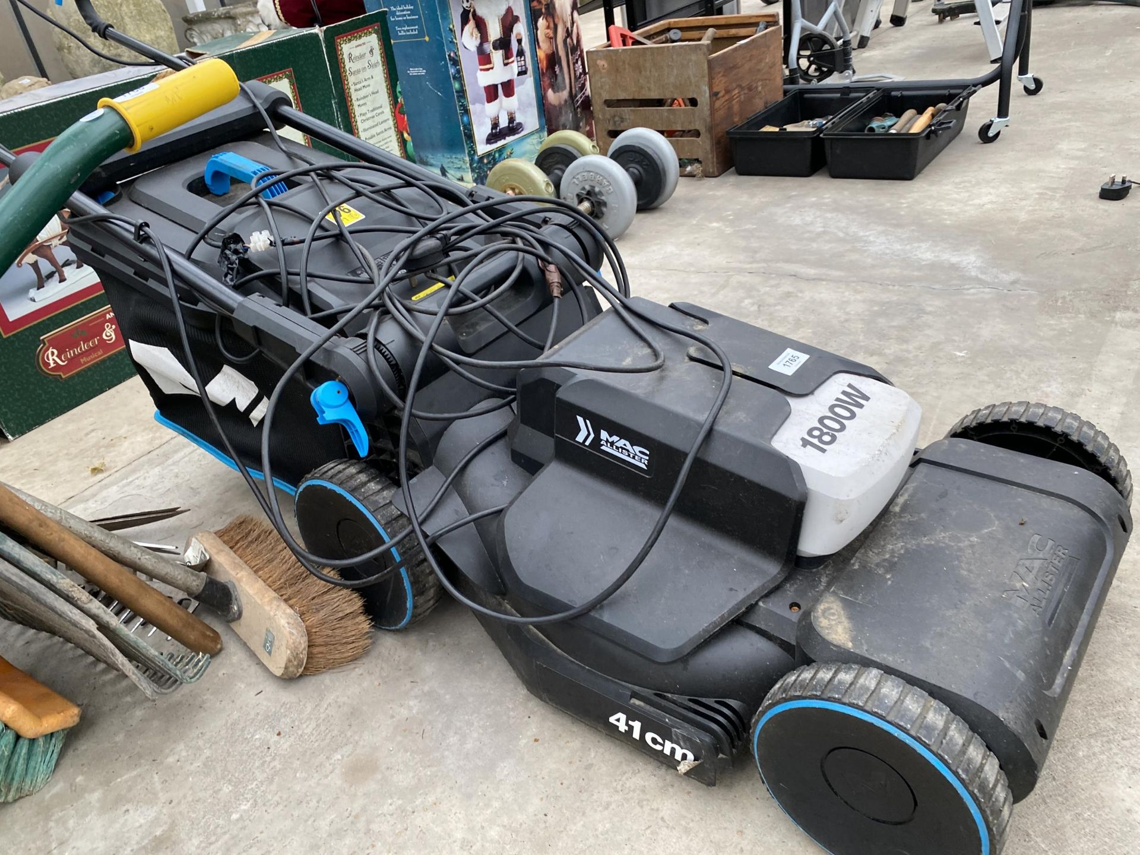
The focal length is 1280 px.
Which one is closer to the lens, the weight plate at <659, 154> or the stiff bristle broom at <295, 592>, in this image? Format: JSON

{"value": "stiff bristle broom"}

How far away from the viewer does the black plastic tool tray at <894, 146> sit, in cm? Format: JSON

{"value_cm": 260.5}

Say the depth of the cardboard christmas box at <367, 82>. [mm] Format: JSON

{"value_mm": 2616}

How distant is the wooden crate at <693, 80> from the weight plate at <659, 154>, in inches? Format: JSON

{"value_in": 10.6}

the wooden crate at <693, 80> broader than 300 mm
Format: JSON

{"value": true}

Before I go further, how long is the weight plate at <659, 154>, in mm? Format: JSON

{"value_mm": 158}

